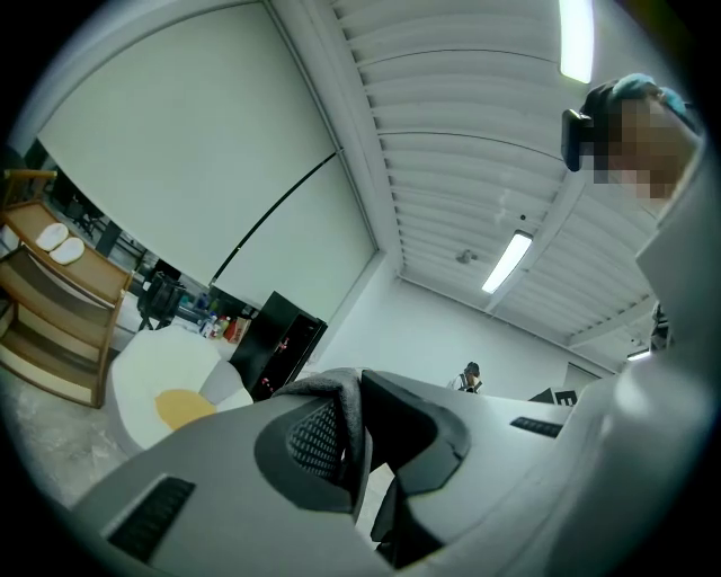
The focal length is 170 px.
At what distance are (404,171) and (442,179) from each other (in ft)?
1.444

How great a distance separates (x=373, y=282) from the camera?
9.455 feet

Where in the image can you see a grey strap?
(352, 408)

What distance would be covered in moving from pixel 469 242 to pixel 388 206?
1.232 m

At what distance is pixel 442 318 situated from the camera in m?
3.121

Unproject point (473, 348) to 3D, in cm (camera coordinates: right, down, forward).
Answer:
(210.0, 112.1, 272.1)

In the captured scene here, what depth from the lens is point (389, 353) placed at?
3.092 metres

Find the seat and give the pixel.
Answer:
(64,291)

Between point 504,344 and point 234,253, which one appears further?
point 504,344

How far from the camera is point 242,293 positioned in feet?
4.348

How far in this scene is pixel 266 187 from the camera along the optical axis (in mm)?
1150

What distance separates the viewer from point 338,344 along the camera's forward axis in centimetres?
262.0

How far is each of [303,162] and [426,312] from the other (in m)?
3.131

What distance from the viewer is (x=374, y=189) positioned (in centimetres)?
191.0

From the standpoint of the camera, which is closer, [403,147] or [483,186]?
[483,186]

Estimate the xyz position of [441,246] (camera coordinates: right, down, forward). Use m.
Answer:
(1.262, -0.661, 2.476)

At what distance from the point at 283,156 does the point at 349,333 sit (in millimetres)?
2551

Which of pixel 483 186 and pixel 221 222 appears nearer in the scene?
pixel 221 222

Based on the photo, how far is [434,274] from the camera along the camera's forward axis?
3.239 metres
